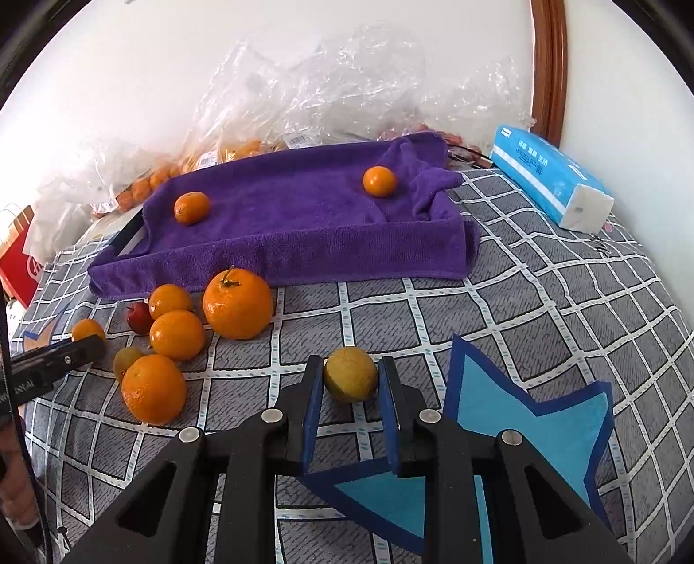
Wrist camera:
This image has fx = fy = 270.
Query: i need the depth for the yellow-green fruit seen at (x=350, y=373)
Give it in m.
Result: about 0.104m
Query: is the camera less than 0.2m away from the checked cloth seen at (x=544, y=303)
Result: yep
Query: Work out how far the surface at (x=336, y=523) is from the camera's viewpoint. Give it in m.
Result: about 0.074m
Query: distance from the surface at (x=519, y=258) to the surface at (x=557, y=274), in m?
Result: about 0.033m
